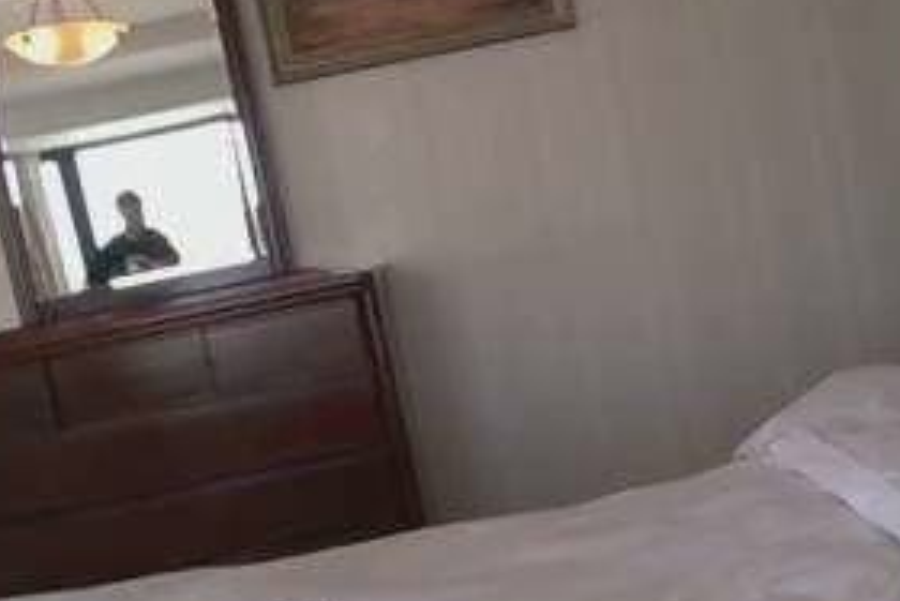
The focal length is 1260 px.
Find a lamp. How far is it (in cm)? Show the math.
Position in the image: (49, 43)
Edges: (32, 0), (94, 62)
Size in pixels = √((94 - 32)² + (62 - 0)²) = 88 px
Actual size ≈ 20.9 cm
Distance = focal length · actual size / size in pixels = 1260 · 20.9 / 88 = 299.2 cm
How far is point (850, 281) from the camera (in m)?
3.402
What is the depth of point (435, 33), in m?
3.241
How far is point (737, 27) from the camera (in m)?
3.311
